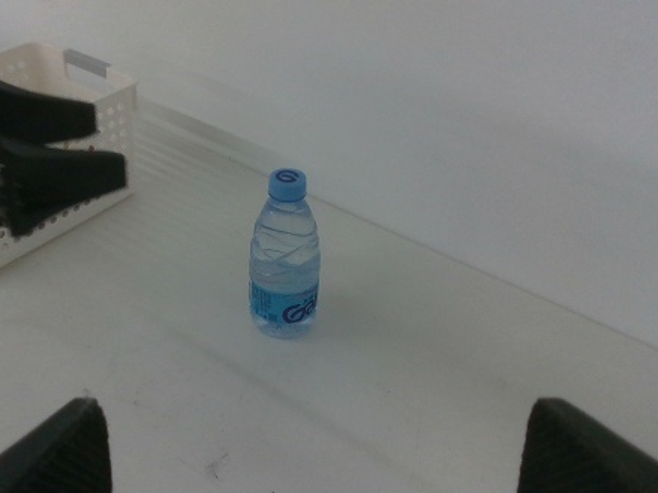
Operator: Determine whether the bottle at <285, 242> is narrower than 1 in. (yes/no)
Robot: no
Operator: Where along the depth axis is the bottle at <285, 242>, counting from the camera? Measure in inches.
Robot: about 23 in
